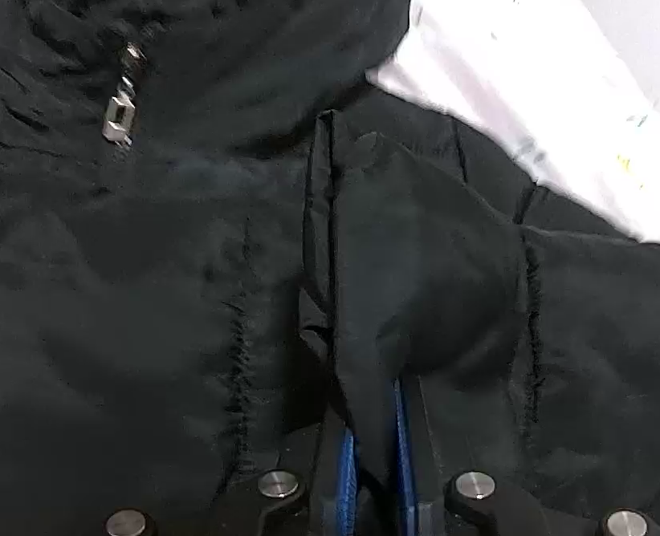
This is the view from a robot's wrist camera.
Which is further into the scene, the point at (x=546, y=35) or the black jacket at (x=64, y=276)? the point at (x=546, y=35)
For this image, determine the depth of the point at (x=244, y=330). Maybe 15.1 cm.
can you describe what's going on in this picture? a gripper with blue-lined fingers is at the bottom of the view, with a fold of dark, shiny fabric between them. the fabric looks like a black jacket with stitched seams and a metal zipper pull, and it fills most of the view. a pale cloth with faint coloured marks shows at the upper right.
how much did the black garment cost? can't tell from the photo
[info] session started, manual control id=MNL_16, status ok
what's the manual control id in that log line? MNL_16
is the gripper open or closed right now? it's mostly closed, with a bit of fabric between its fingers.
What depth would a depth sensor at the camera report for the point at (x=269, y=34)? Roughly 20.9 cm.
